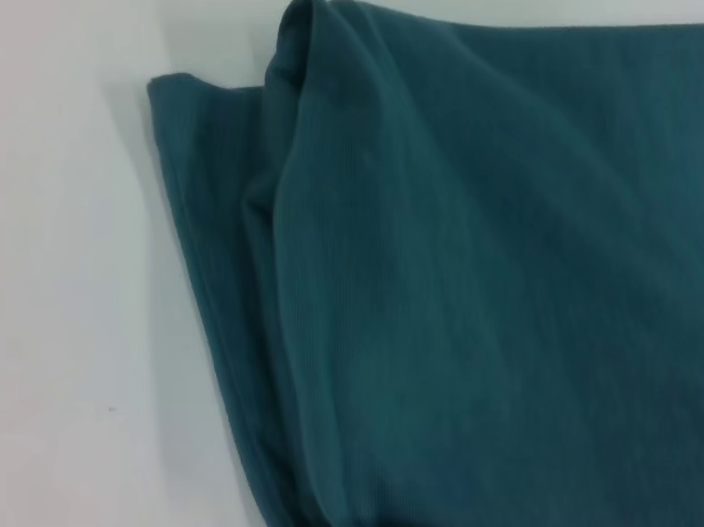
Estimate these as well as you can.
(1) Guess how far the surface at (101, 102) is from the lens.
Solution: 9.3 inches
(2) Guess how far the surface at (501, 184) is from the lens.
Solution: 9.9 inches
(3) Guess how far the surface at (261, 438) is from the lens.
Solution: 8.0 inches
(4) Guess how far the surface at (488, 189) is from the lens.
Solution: 9.8 inches
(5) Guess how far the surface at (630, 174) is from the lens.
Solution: 11.3 inches
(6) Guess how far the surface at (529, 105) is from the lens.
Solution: 10.8 inches
